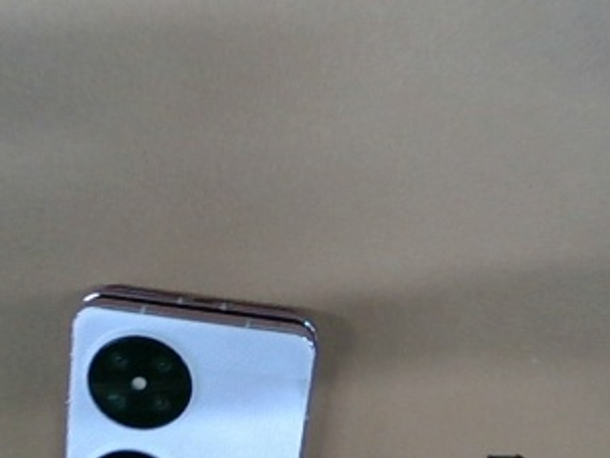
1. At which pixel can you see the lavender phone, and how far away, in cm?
<190, 422>, 24 cm
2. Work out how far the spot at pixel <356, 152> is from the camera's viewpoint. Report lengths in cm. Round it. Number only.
23
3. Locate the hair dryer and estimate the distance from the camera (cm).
no hair dryer in this image
